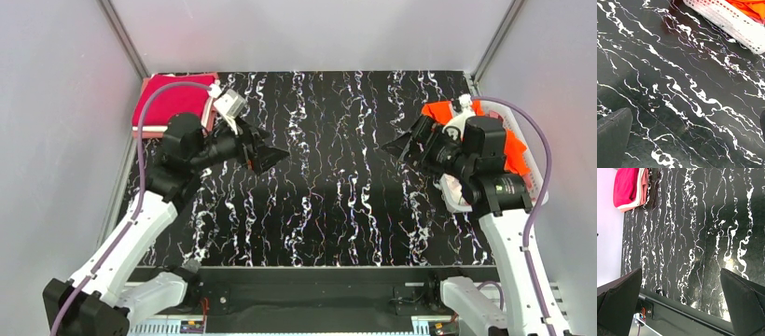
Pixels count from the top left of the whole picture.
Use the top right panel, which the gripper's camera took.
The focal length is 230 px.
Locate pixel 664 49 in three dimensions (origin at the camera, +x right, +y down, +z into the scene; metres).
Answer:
(-0.039, -0.085, 0.555)

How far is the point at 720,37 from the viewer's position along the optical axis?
25.02 inches

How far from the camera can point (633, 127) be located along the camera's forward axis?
1.425 feet

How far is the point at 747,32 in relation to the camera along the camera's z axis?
23.22 inches

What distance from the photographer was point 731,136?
482 millimetres

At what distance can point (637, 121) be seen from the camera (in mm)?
443

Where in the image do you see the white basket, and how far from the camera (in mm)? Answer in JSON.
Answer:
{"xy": [726, 15], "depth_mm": 585}

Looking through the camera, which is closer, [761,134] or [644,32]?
[761,134]

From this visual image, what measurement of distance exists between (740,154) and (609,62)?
34.0cm

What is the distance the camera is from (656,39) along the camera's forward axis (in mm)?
564

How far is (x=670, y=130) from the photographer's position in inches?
17.75

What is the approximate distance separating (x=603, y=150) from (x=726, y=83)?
472 mm

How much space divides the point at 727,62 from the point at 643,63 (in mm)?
222

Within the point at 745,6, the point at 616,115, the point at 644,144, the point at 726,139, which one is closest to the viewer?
the point at 616,115

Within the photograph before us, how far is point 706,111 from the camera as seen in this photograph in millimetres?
497

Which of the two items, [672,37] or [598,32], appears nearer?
[598,32]

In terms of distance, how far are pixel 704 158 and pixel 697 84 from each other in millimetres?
169

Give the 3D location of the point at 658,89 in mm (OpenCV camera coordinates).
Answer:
(-47, 11, 493)
